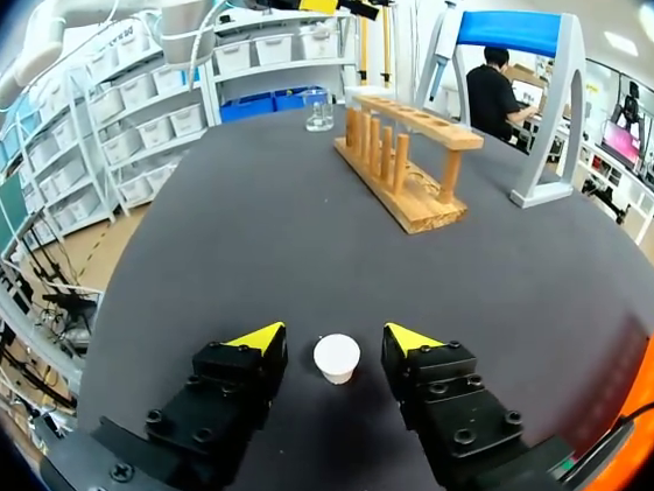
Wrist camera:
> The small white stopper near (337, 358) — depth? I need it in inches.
approx. 4.2 in
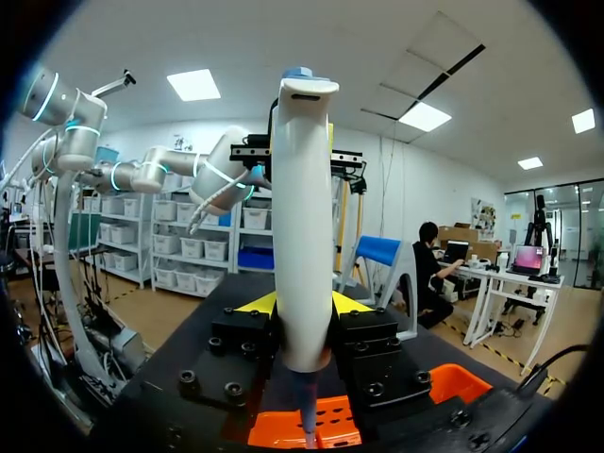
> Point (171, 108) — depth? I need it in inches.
approx. 84.5 in
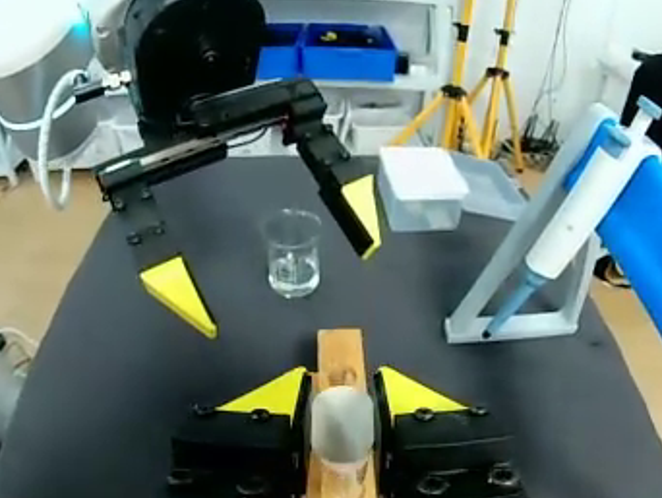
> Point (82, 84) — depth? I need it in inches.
approx. 8.1 in
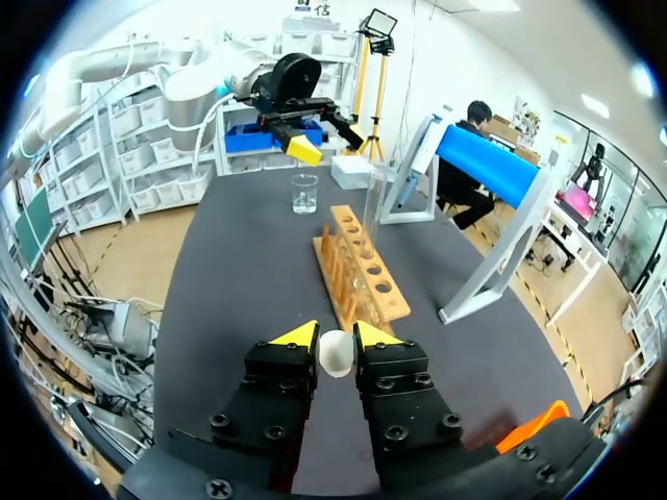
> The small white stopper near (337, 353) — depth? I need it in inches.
approx. 3.6 in
